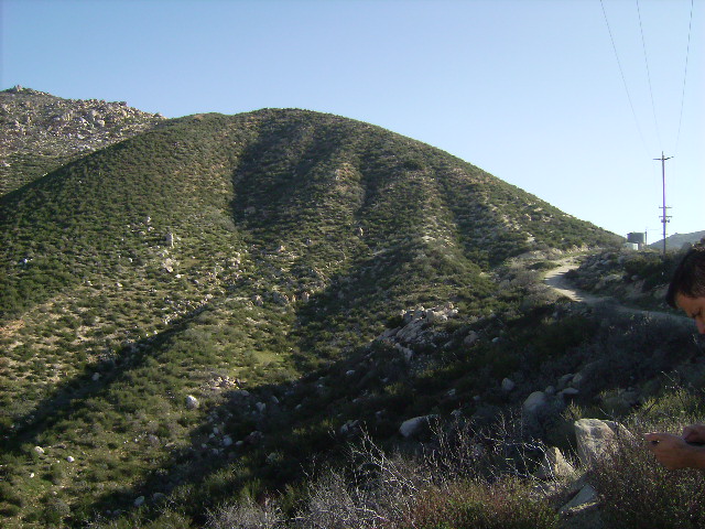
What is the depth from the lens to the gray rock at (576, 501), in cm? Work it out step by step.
Opposite edges: (562, 513), (591, 486)
Physical size across the view ≈ 32.0 cm
Size in pixels = √((591 − 562)² + (513 − 486)²) = 40 px
Focal length ≈ 470 px
Depth = focal length × physical size ÷ size in pixels = 470 × 32.0 ÷ 40 = 376.0 cm
